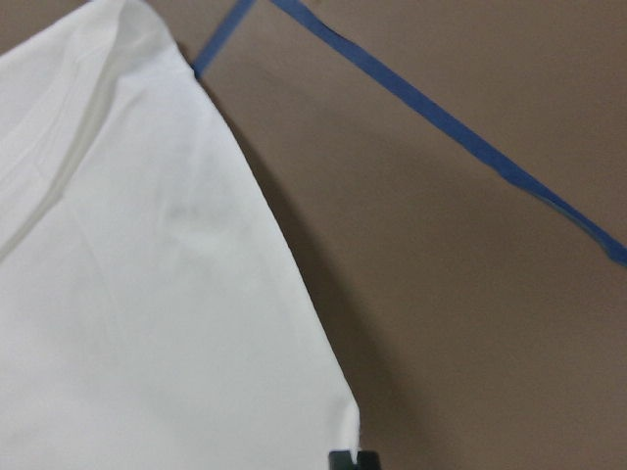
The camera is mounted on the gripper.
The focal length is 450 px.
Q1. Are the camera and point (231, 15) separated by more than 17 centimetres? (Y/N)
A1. Y

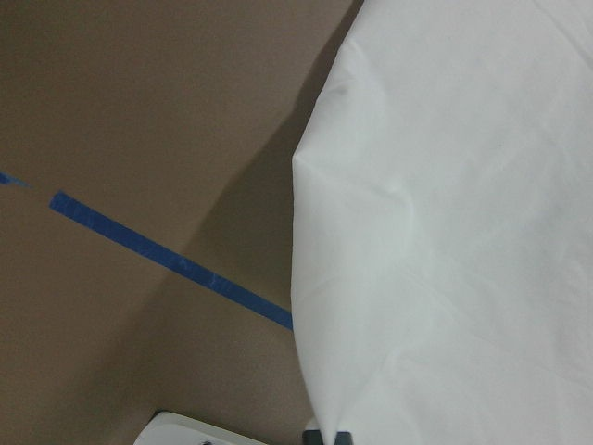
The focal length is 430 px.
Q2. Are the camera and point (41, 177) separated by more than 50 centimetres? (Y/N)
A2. N

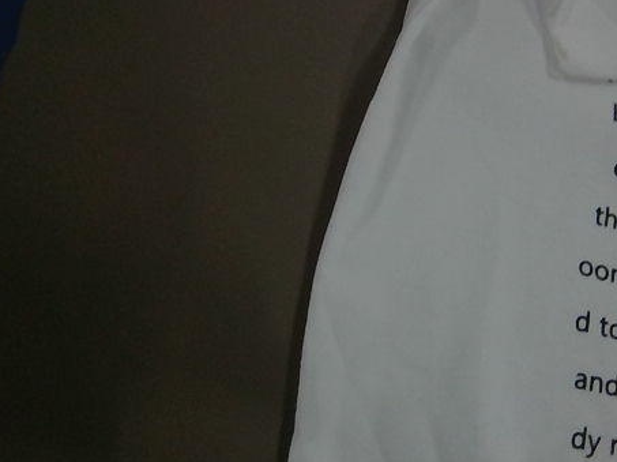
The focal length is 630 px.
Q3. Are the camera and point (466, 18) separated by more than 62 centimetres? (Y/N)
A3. N

